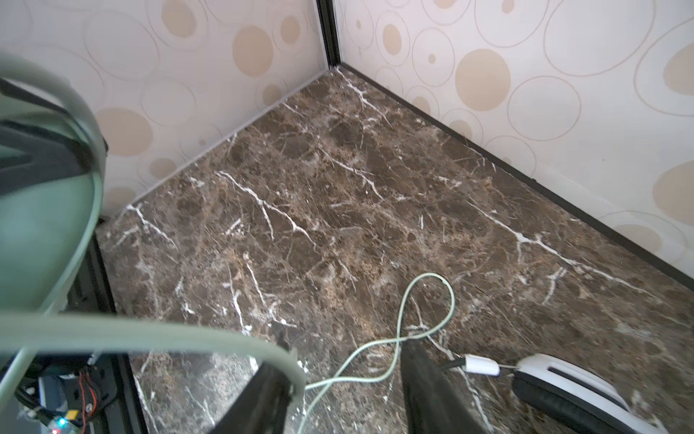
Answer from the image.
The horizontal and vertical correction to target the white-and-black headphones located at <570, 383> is 225 mm right and 163 mm down.
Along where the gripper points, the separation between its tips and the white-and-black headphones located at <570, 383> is 81 mm.
